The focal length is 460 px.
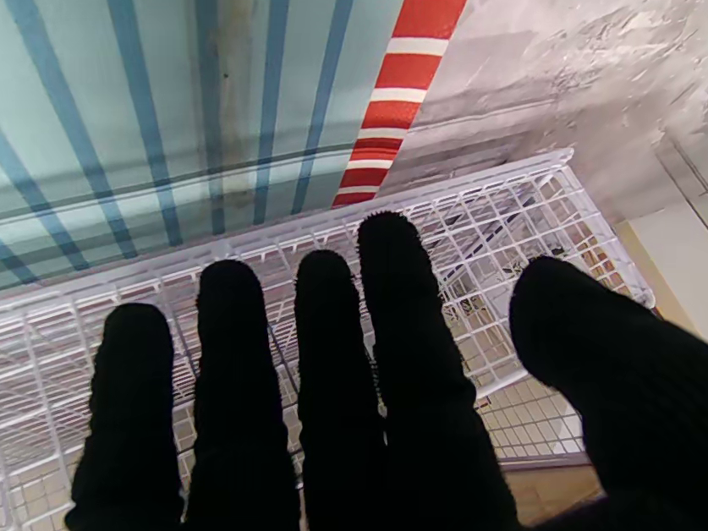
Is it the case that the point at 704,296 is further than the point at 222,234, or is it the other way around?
the point at 704,296

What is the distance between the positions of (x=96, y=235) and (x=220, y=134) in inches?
2.41

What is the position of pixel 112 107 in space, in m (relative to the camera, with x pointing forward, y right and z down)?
(0.126, -0.063, -0.041)

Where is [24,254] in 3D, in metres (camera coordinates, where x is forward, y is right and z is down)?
(0.163, -0.112, -0.004)

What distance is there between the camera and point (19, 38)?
0.101 metres

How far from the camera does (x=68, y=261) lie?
0.178 m

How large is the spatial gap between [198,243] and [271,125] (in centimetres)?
7.0

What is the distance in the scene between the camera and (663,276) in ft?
2.257

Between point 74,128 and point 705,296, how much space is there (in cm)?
82.3

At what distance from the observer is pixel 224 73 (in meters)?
0.132

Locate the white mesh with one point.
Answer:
(493, 229)

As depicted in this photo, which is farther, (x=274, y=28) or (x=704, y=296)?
(x=704, y=296)

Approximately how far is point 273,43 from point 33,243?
0.343 feet

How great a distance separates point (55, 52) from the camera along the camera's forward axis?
10.7cm

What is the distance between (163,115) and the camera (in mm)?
136

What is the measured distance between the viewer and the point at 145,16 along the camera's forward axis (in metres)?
0.109

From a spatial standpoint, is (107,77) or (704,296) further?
(704,296)

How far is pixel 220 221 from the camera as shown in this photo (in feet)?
0.640
